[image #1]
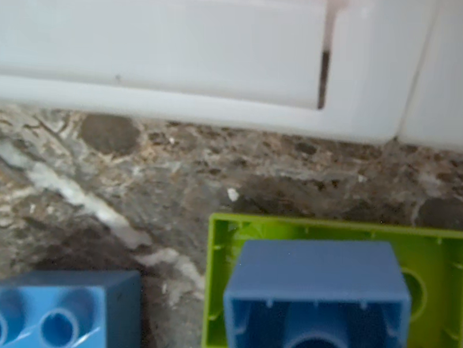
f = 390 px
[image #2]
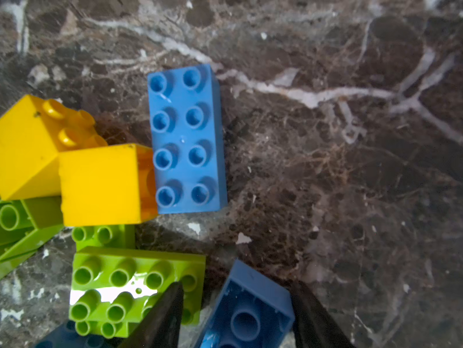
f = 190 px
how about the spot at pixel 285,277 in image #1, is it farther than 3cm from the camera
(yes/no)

Yes

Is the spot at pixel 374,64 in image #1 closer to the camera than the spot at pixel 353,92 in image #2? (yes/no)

Yes

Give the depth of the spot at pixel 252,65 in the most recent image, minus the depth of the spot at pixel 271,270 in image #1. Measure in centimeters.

3.4

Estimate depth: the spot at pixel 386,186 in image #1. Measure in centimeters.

10.1

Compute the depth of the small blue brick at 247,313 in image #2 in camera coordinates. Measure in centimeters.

8.6

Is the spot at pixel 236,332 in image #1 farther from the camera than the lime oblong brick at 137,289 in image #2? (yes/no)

No

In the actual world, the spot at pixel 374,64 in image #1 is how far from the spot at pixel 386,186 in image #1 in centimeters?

4.7

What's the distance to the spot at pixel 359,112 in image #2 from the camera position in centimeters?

9.7

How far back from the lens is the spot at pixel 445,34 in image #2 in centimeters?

9.1

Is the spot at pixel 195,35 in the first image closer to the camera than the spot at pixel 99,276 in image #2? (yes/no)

Yes

